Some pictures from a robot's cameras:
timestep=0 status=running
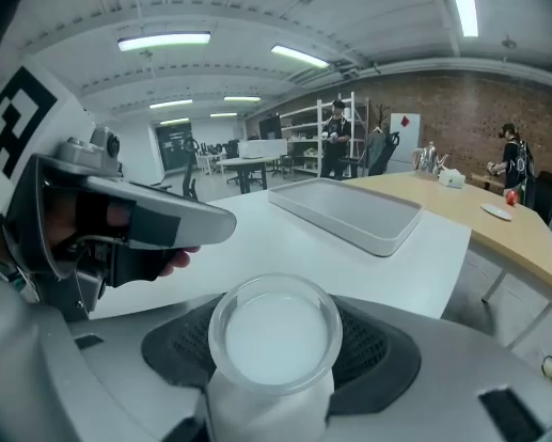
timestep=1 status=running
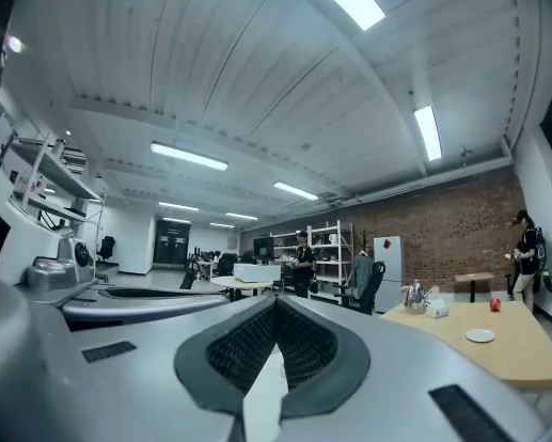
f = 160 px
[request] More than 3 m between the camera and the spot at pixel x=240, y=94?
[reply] no
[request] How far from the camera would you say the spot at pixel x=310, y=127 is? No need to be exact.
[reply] Depth: 2.0 m.
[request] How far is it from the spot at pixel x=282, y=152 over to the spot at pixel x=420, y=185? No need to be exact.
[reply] Approximately 2.8 m.
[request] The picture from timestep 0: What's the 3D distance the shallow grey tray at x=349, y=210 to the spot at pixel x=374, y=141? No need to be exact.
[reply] Close to 3.2 m.
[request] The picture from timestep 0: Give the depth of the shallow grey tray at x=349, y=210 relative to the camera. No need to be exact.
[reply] It's about 0.4 m away.
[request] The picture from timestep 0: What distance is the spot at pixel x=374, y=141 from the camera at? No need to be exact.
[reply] Looks like 2.6 m.
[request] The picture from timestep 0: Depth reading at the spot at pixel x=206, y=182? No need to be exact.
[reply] Estimated at 4.6 m.
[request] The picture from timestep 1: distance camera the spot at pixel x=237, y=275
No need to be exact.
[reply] Around 2.5 m.
